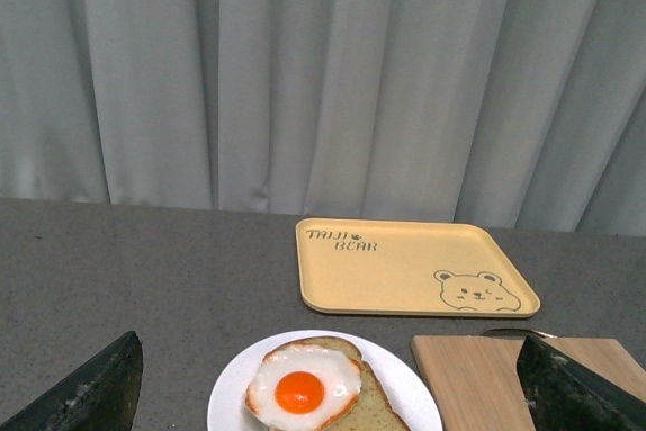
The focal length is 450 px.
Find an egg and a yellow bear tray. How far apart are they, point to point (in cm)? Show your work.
Egg: pixel (304, 386), depth ≈ 36.5 cm
Yellow bear tray: pixel (359, 266), depth ≈ 63.8 cm
Difference across the image ≈ 13.3 cm
Depth difference = 63.8 − 36.5 = 27.3 cm
Straight-line distance = √(difference across the image² + depth difference²) = √(13.3² + 27.3²) = 30.4 cm
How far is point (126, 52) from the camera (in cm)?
62.0
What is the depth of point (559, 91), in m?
0.64
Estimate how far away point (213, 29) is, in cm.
61.6
